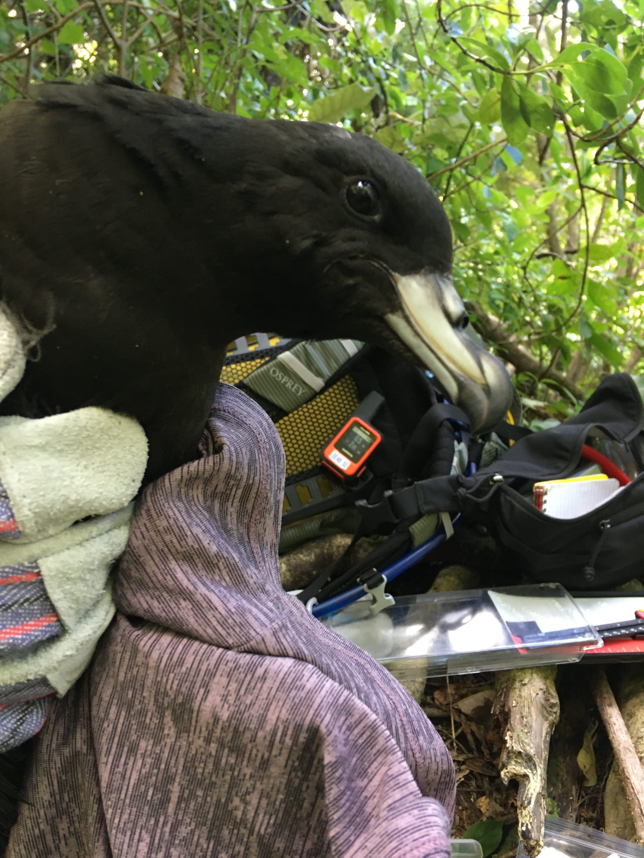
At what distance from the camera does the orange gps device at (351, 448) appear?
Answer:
I'd estimate 84.7 cm.
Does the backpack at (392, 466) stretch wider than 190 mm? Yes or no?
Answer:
Yes.
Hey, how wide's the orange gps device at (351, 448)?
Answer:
4.3 cm or so.
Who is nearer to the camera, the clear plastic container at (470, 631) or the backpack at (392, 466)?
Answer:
It looks like the clear plastic container is nearer.
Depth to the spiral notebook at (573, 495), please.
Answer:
Roughly 79.1 cm from the viewpoint.
